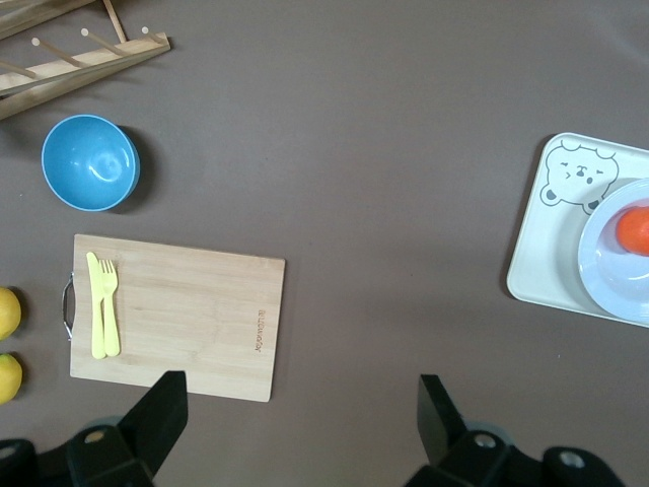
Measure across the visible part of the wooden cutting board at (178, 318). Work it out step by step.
True span ≈ 32.6 cm
Edge pixels: (75, 305), (277, 331)
Span in the image = √((277 - 75)² + (331 - 305)²) = 204 px
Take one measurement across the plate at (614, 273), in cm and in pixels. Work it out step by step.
True span ≈ 19.1 cm
Edge pixels: (613, 193), (613, 314)
Span in the image = 314 - 193 = 121 px
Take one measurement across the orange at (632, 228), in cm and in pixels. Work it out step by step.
True span ≈ 6.5 cm
Edge pixels: (632, 208), (632, 252)
Span in the image = 252 - 208 = 44 px
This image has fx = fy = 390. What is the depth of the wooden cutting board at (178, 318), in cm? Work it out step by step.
Distance = focal length · true span / span in the image = 390 · 32.6 / 204 = 62.3 cm
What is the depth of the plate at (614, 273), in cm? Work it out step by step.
Distance = focal length · true span / span in the image = 390 · 19.1 / 121 = 61.6 cm
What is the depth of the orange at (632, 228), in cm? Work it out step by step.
Distance = focal length · true span / span in the image = 390 · 6.5 / 44 = 57.6 cm
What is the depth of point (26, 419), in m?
0.662
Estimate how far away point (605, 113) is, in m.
0.592
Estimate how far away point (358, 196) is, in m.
0.610
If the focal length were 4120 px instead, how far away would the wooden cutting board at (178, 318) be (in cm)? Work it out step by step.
Distance = focal length · true span / span in the image = 4120 · 32.6 / 204 = 658.4 cm
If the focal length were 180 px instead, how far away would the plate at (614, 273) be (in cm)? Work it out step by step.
Distance = focal length · true span / span in the image = 180 · 19.1 / 121 = 28.4 cm
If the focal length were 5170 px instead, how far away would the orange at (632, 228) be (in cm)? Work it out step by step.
Distance = focal length · true span / span in the image = 5170 · 6.5 / 44 = 763.8 cm
